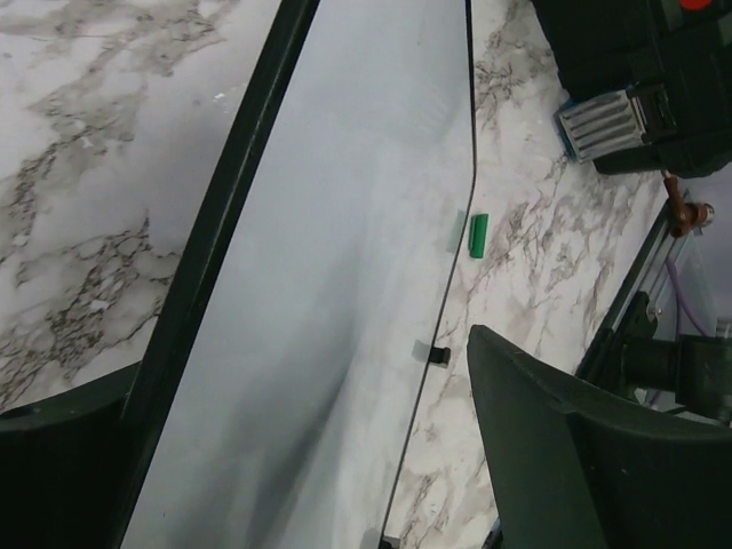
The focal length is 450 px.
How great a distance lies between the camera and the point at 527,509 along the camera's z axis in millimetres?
91

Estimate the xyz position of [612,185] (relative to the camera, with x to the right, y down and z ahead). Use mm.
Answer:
(315, -122, 574)

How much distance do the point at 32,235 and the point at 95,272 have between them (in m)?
0.033

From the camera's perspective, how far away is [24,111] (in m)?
0.220

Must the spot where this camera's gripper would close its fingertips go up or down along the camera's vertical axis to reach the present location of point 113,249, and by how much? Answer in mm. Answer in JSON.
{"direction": "up", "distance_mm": 35}

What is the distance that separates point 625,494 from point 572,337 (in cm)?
50.9

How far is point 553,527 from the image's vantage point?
0.266 feet

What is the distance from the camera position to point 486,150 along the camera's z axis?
0.426 metres

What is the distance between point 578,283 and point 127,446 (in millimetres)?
536

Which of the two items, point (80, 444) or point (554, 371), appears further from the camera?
point (554, 371)

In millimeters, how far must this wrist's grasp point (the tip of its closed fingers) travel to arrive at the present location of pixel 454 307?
268

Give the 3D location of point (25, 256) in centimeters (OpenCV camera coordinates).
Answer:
(-17.1, -1.2, 22.1)

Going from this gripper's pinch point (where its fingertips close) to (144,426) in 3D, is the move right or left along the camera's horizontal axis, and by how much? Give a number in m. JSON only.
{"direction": "left", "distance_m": 0.031}

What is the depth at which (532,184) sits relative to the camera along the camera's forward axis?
0.471 m

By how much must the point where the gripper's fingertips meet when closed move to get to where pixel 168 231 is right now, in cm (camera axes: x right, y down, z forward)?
(-11.0, -4.7, 11.1)

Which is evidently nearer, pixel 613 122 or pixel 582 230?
pixel 613 122

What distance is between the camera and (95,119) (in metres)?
0.237

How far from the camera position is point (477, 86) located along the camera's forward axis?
0.417 meters

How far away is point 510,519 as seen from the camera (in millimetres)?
102

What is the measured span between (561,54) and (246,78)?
0.366 m

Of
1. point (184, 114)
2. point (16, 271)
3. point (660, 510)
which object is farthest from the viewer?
point (184, 114)

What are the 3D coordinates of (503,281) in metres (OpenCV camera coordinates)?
(0.134, 0.002, 0.445)

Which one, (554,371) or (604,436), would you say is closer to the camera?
(604,436)

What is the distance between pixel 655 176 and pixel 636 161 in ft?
0.631

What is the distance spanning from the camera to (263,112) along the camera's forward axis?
8.2 centimetres

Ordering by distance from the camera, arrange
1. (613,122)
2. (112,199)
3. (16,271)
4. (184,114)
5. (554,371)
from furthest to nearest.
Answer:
(613,122), (184,114), (112,199), (16,271), (554,371)

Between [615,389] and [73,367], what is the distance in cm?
57.4
